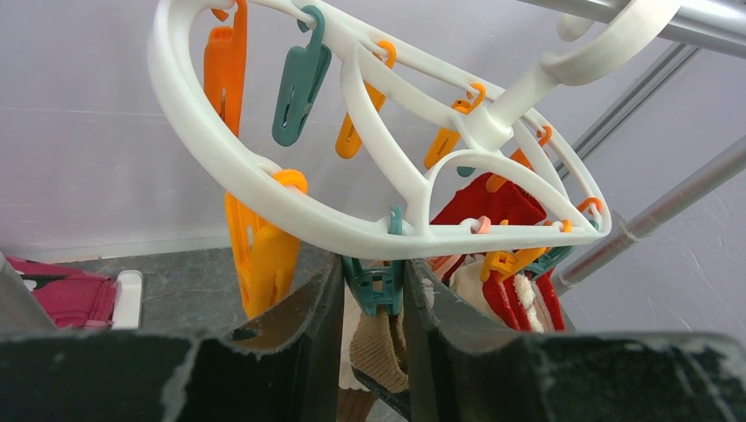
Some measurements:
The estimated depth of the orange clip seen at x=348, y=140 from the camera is twenty-two centimetres.
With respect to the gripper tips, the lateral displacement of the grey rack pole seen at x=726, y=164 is twenty-eight centimetres right.
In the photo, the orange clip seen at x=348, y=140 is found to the left of the gripper.
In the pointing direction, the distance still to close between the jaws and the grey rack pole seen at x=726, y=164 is fourteen centimetres.
